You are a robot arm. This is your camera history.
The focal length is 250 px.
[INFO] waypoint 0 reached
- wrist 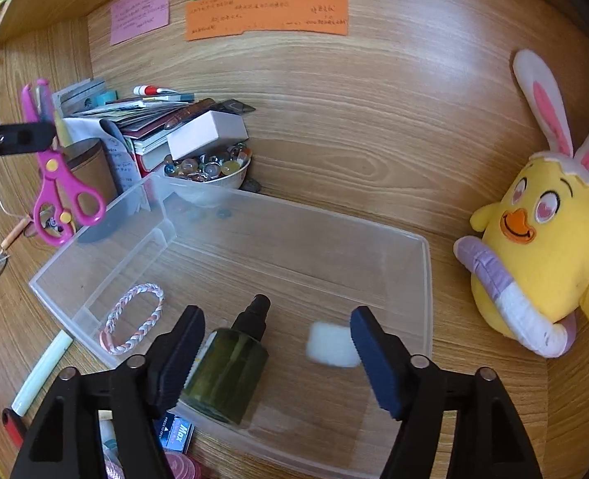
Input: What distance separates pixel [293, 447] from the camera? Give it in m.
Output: 0.125 m
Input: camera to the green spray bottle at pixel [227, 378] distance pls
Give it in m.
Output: 0.121 m
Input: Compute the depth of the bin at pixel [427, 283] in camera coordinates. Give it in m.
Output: 0.141 m
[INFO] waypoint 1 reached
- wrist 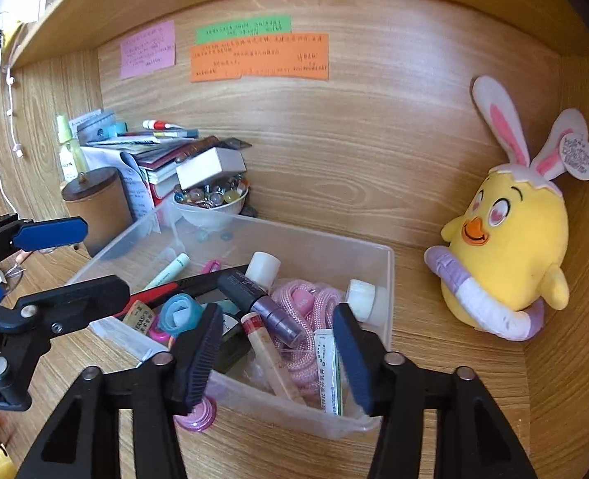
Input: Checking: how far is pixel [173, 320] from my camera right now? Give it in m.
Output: 0.195 m
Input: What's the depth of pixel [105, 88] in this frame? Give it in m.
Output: 0.349 m
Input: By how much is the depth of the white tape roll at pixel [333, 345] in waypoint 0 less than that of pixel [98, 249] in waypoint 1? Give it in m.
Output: 0.094 m
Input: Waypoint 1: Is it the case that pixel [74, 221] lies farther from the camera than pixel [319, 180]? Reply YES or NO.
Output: NO
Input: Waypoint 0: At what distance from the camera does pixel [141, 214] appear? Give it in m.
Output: 0.217 m
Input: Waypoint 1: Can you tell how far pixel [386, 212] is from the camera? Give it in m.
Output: 0.340 m
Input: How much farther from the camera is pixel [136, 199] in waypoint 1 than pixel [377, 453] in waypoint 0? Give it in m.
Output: 0.206 m
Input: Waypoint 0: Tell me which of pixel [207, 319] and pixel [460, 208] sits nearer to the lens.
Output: pixel [207, 319]
